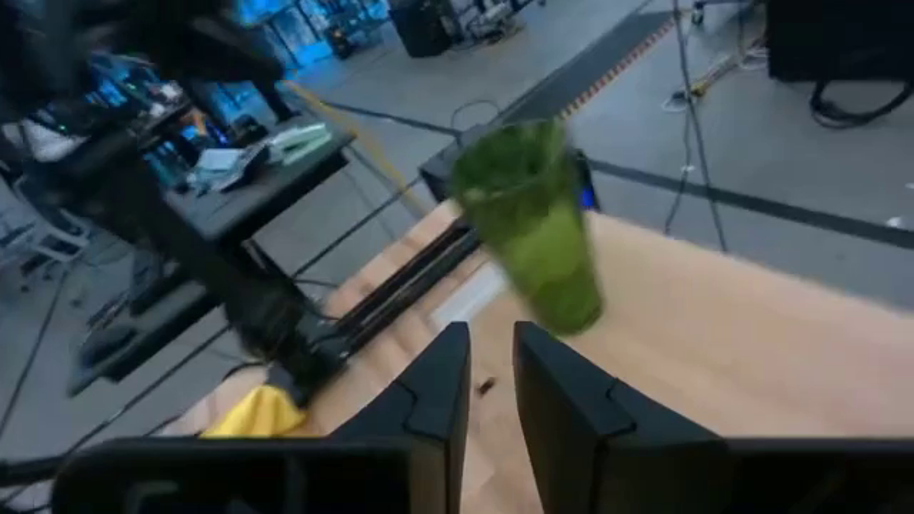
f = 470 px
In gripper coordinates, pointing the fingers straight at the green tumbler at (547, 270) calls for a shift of 5.7 centimetres to the right and 7.1 centimetres down.
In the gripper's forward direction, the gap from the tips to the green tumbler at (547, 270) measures 22.1 centimetres.
